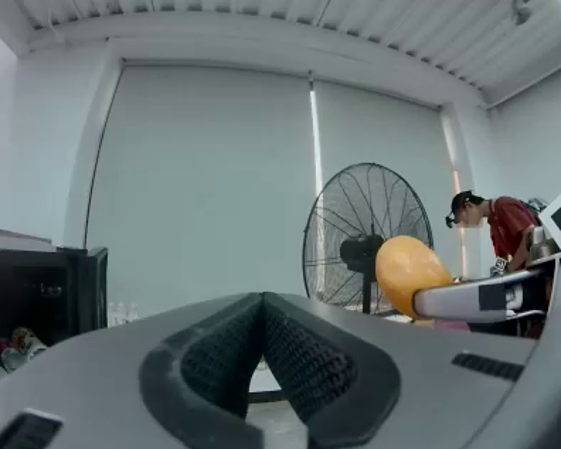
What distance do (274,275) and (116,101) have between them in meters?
2.043

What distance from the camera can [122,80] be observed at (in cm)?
141.0

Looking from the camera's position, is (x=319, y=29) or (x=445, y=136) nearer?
(x=319, y=29)

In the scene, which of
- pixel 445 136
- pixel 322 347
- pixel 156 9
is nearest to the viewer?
pixel 322 347

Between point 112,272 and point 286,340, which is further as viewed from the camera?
point 112,272

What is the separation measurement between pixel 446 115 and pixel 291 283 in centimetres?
281.1

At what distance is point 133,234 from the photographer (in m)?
1.413

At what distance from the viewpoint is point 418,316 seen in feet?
0.563

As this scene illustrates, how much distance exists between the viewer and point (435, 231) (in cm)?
204.0

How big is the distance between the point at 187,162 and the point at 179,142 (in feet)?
0.631

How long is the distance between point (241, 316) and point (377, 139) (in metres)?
2.302

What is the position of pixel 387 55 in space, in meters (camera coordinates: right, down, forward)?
(1.187, -1.728, 1.738)

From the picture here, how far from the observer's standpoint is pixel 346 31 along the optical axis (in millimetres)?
1604

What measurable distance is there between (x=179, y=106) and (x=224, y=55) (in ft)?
2.221

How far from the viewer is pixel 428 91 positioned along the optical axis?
6.680 feet

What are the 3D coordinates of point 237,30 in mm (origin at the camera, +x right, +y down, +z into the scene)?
(-351, -1662, 1370)

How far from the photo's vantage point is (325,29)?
61.97 inches

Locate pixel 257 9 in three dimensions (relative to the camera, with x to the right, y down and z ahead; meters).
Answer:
(-0.177, -1.931, 1.350)

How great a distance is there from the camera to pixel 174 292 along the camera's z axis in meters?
1.475

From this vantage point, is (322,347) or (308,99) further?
(308,99)

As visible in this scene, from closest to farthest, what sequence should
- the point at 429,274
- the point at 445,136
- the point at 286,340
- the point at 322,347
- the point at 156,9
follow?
the point at 322,347 < the point at 286,340 < the point at 429,274 < the point at 156,9 < the point at 445,136

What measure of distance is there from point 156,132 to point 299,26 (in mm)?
1670

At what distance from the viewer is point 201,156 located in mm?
1570
